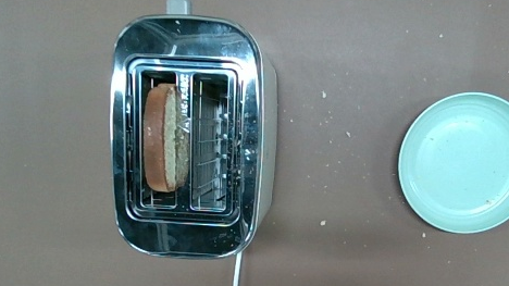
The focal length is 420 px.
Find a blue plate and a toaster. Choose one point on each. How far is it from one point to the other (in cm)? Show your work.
Blue plate: pixel (470, 149), depth ≈ 60.2 cm
Toaster: pixel (219, 73), depth ≈ 41.3 cm
Difference across the image ≈ 32.2 cm
Depth difference = 60.2 - 41.3 = 18.9 cm
Distance = sqrt(difference across the image^2 + depth difference^2) = sqrt(32.2^2 + 18.9^2) = 37.3 cm
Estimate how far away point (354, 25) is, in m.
0.580
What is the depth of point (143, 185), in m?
0.432
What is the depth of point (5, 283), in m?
0.640
